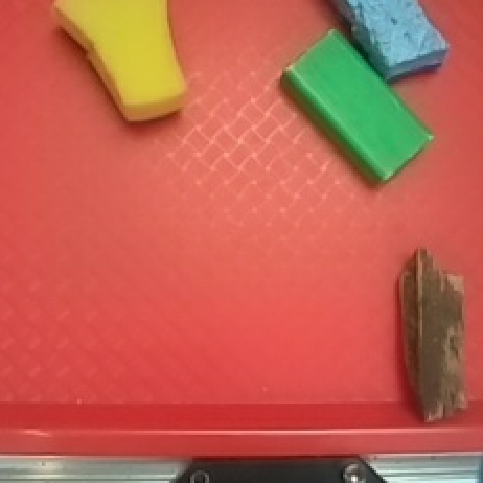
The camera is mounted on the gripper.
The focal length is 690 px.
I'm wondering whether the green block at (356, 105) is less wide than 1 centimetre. No
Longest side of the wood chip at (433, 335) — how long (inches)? 2.6 inches
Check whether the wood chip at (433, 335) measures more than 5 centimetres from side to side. No
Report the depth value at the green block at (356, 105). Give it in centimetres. 27.8 centimetres
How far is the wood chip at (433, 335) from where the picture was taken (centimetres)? 26.9 centimetres
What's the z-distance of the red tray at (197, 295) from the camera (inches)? 11.2 inches
